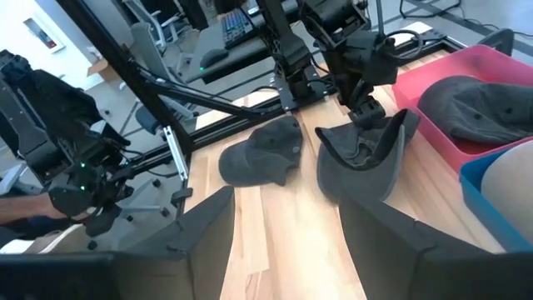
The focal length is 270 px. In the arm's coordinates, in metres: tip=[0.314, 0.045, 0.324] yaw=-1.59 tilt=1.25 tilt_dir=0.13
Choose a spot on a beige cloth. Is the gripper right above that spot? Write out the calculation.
Beige cloth: at (508, 178)
Going straight down, the gripper lands: below the image
Error right in the image ≈ 0.218 m
Error up in the image ≈ 0.173 m
Image right, in the arm's axes = (cos(yaw), sin(yaw)) = (cos(-1.59), sin(-1.59)) = (-0.019, -1.000)
Image up, in the arm's axes = (-sin(yaw), cos(yaw)) = (1.000, -0.019)
Move = error right × image right + error up × image up = 0.218 × (-0.019, -1.000) + 0.173 × (1.000, -0.019) = (0.169, -0.221) m
Goal = tip + move = (0.314, 0.045) + (0.169, -0.221) = (0.483, -0.176) m
Distance to move = √(0.169² + (-0.221)²) = 0.278 m
Lined up (within 0.02 m)? 0.278 ≥ 0.02, so no
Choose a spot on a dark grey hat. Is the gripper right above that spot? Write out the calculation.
Dark grey hat: at (363, 180)
Going straight down, the gripper lands: below the image
Error right in the image ≈ 0.047 m
Error up in the image ≈ 0.265 m
Image right, in the arm's axes = (cos(yaw), sin(yaw)) = (cos(-1.59), sin(-1.59)) = (-0.019, -1.000)
Image up, in the arm's axes = (-sin(yaw), cos(yaw)) = (1.000, -0.019)
Move = error right × image right + error up × image up = 0.047 × (-0.019, -1.000) + 0.265 × (1.000, -0.019) = (0.264, -0.052) m
Goal = tip + move = (0.314, 0.045) + (0.264, -0.052) = (0.578, -0.007) m
Distance to move = √(0.264² + (-0.052)²) = 0.269 m
Lined up (within 0.02 m)? 0.269 ≥ 0.02, so no
